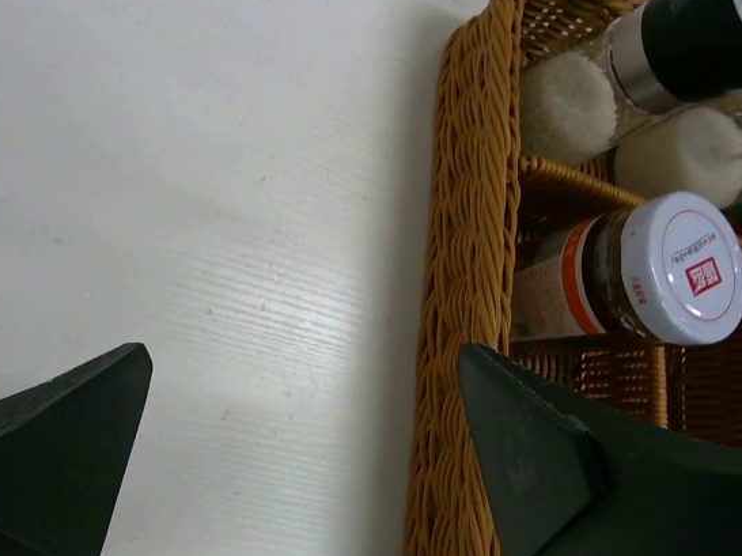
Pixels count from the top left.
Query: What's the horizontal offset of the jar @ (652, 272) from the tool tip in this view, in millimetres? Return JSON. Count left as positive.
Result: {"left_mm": -129}
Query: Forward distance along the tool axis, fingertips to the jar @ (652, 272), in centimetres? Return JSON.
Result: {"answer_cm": 4.9}
